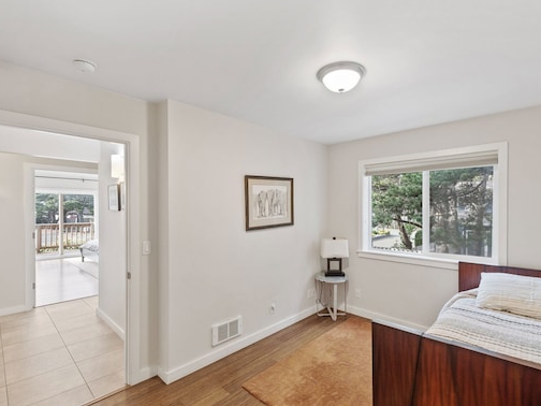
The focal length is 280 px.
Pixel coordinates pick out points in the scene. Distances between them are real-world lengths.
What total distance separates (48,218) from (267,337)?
28.8 ft

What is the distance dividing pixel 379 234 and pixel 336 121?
170 cm

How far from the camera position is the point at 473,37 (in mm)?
1409

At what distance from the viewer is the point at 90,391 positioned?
244cm

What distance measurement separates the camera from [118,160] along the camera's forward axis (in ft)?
11.4

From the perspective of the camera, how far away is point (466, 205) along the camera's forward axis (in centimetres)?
294

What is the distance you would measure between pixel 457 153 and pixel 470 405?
241 centimetres

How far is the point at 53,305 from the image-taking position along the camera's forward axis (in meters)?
4.60

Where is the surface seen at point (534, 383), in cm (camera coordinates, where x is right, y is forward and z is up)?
(113, 111, -78)

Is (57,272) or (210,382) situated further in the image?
(57,272)

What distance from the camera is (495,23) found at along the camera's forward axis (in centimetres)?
129

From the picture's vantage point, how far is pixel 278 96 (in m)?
2.35

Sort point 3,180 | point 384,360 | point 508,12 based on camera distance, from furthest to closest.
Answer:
point 3,180 > point 384,360 > point 508,12

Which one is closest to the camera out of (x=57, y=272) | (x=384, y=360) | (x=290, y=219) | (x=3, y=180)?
(x=384, y=360)

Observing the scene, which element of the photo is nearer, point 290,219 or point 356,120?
point 356,120

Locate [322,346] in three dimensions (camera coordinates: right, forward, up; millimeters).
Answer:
(565, 2970, -1520)

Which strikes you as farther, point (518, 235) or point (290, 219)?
point (290, 219)

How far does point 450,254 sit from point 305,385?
2.12m

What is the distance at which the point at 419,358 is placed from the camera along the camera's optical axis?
1434 mm

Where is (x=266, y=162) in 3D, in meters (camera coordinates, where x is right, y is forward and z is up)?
(-0.03, 3.33, 0.47)

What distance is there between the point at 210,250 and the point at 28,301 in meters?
3.40

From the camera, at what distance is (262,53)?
66.3 inches

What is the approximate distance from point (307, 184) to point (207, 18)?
8.70 ft
